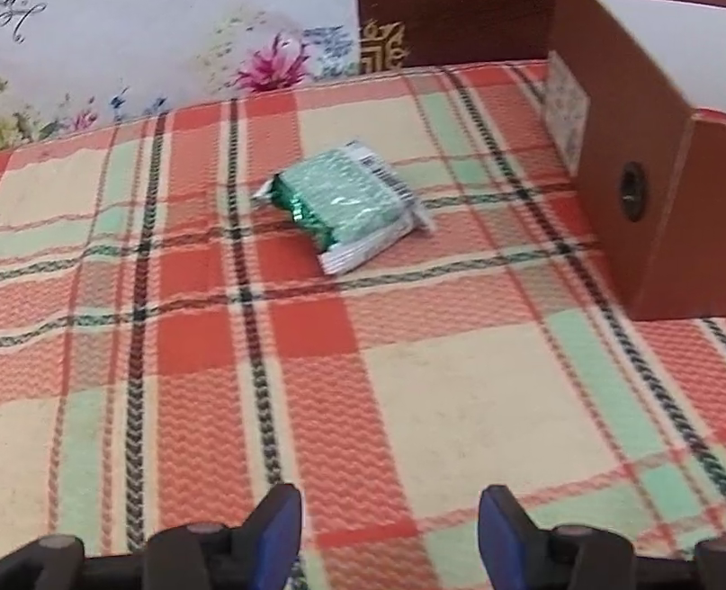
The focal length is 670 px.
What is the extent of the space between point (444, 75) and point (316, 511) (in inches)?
13.51

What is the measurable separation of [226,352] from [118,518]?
0.084 meters

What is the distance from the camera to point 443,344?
27.1 centimetres

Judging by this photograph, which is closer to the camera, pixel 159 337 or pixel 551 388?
pixel 551 388

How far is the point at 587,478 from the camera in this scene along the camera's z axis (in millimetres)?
218

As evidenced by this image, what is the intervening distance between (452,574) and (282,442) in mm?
78

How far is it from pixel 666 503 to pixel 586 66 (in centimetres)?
21.8

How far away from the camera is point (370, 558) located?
19.9 cm

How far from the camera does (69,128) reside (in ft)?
1.489

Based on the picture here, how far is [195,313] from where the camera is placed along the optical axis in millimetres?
286

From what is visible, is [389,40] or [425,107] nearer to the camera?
[425,107]

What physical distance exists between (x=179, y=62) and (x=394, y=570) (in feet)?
1.250

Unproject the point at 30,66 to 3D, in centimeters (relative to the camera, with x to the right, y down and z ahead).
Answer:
(-23.5, -16.5, 41.4)

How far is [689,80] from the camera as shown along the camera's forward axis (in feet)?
1.246

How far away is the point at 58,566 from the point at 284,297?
0.215 m

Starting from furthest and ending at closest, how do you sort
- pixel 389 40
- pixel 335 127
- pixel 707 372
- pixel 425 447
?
pixel 389 40 > pixel 335 127 > pixel 707 372 > pixel 425 447

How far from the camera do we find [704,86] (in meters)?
0.383

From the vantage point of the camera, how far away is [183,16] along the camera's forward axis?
1.395ft

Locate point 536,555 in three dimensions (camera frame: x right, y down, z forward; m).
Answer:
(0.027, 0.041, 0.098)

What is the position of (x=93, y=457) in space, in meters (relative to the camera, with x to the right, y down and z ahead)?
(-0.101, 0.059, 0.230)

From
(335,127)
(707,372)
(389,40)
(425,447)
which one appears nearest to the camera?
(425,447)

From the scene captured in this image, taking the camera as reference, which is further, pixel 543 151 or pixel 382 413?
pixel 543 151

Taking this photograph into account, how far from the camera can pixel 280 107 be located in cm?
42.9
